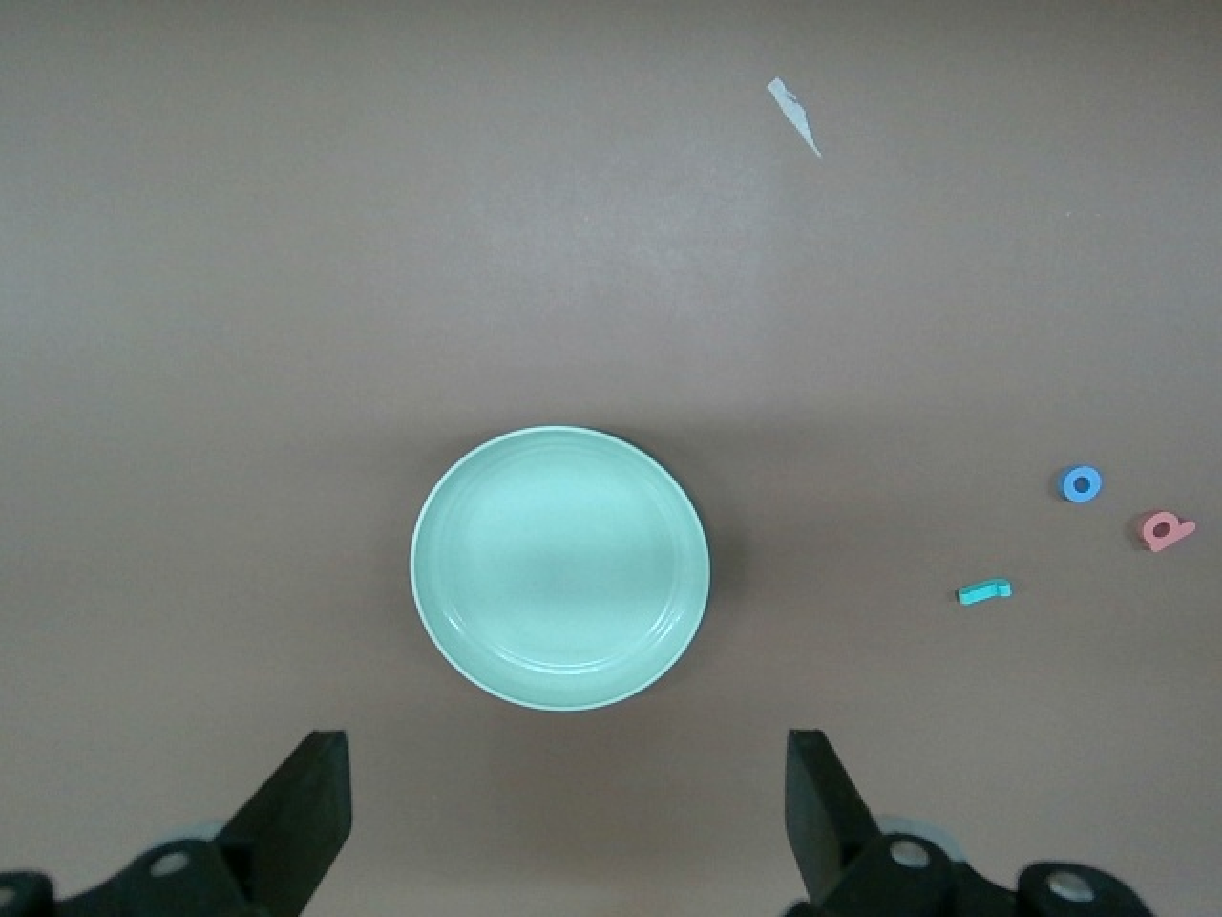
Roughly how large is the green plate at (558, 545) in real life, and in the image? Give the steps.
True span: about 19.9 cm
Edges: (411, 568), (709, 568)
Span in pixels = 709 - 411 = 298 px
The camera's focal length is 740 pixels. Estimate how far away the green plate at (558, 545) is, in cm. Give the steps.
Distance from the camera = focal length * true span / span in pixels = 740 * 19.9 / 298 = 49.4 cm
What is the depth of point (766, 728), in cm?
53.5
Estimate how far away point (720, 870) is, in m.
0.559
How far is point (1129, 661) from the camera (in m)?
0.517
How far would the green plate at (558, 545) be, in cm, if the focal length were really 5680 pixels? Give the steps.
Distance from the camera = focal length * true span / span in pixels = 5680 * 19.9 / 298 = 379.3 cm
